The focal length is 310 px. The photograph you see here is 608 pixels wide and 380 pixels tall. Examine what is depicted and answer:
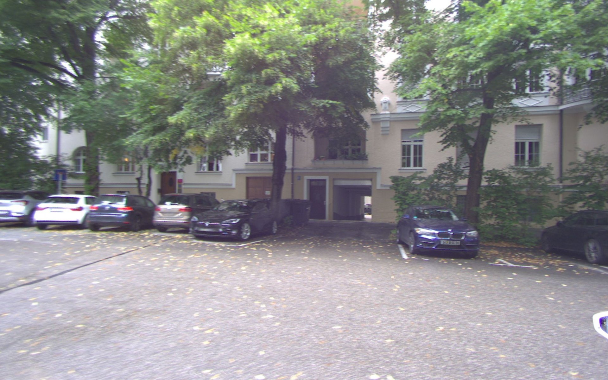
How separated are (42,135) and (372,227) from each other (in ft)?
95.5

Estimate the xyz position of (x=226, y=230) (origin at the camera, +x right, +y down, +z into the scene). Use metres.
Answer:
(-2.59, 1.19, 10.13)

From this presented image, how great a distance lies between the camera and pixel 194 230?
9.97 metres

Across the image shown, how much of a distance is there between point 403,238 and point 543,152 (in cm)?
1284

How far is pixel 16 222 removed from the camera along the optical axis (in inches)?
569

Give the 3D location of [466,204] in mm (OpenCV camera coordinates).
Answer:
(6602, 482, 12877)

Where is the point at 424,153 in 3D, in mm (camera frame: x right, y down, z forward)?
(7151, -2245, 18816)

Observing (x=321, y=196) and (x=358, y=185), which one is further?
(x=358, y=185)

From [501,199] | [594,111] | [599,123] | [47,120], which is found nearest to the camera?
[501,199]

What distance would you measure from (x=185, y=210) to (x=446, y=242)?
9121 millimetres

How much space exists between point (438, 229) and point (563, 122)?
1439 centimetres

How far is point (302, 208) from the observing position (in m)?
16.0

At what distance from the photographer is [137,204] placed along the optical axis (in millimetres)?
12920

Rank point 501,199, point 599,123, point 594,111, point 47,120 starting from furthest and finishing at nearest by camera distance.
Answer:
point 47,120
point 599,123
point 594,111
point 501,199

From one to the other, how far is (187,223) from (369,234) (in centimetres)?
754

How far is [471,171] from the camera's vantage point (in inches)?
503

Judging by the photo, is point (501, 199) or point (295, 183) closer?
point (501, 199)

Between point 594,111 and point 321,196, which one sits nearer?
point 594,111

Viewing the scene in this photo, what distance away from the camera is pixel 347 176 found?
65.1ft

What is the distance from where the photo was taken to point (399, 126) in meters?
19.2

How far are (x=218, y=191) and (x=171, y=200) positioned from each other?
10353 mm

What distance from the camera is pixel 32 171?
699 inches

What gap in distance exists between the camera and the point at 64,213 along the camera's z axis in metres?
12.3
